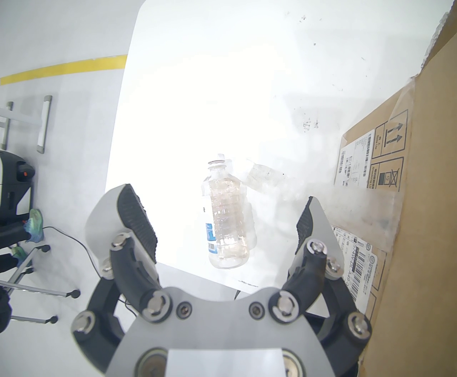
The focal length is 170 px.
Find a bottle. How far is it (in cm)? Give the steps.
Pixel: (221, 190)
Edge pixels: (217, 157), (230, 268)
Span in the image = sqrt((230 - 217)^2 + (268 - 157)^2) = 112 px
Real span: about 17.7 cm
Distance = focal length * real span / span in the image = 170 * 17.7 / 112 = 26.9 cm
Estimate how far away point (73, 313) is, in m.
1.21
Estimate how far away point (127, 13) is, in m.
1.09
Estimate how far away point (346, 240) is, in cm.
19.6
